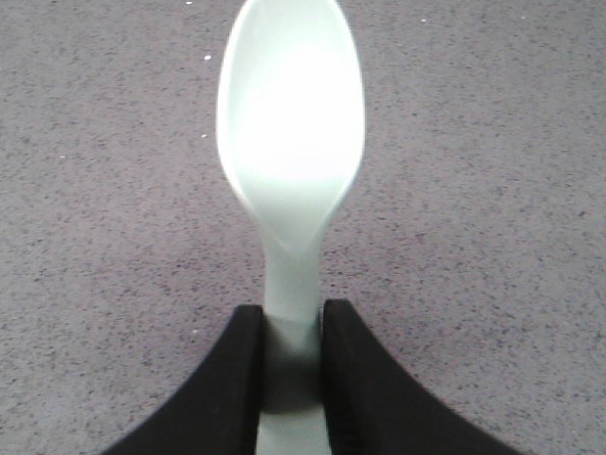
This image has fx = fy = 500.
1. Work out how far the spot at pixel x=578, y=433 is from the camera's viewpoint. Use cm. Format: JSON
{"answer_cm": 35}
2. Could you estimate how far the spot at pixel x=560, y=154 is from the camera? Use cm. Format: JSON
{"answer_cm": 42}
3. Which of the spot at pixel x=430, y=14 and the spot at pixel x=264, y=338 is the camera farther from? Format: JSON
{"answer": "spot at pixel x=430, y=14"}
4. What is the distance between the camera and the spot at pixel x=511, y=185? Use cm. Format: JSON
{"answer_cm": 41}
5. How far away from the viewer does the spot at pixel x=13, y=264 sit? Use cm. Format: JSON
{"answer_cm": 37}
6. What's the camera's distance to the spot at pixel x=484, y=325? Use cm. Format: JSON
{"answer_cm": 37}
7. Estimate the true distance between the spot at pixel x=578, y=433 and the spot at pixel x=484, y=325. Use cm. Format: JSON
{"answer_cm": 9}
